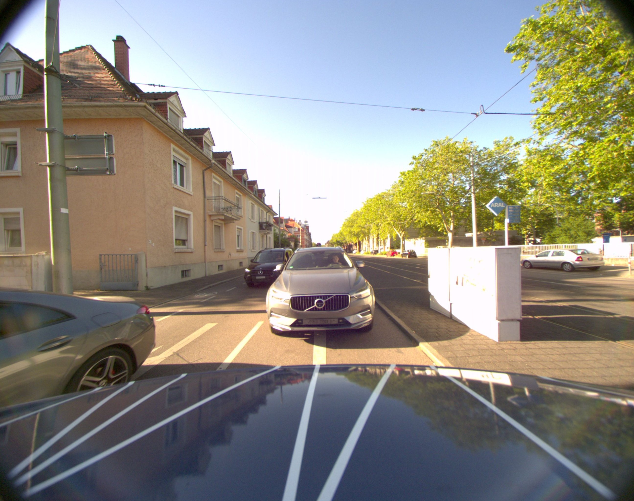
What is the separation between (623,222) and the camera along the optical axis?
3753cm

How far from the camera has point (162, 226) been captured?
407 inches

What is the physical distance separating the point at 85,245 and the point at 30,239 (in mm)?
2332

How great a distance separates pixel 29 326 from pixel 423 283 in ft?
34.5

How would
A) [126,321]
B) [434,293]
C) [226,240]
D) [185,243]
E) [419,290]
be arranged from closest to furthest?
[126,321] → [434,293] → [419,290] → [185,243] → [226,240]

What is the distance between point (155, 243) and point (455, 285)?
11393mm

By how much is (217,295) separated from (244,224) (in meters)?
13.2

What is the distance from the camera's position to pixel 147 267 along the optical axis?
936cm

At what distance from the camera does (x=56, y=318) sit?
202cm

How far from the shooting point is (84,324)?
2.19 metres

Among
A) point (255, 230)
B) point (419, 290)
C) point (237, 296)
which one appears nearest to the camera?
point (419, 290)

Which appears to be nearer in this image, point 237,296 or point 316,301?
point 316,301

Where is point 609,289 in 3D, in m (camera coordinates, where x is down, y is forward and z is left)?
(1.25, 7.65, -10.03)

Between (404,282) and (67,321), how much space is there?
10.1m

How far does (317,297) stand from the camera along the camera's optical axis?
11.5 ft

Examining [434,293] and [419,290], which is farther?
[419,290]

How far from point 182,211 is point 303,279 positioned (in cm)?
1040

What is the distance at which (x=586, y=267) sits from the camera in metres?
13.2

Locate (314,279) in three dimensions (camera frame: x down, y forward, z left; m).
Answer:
(0.52, 4.39, 0.08)

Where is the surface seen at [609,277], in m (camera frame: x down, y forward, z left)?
(1.30, 11.72, -15.33)

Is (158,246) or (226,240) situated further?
(226,240)

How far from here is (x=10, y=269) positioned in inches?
228

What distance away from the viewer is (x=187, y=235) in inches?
492
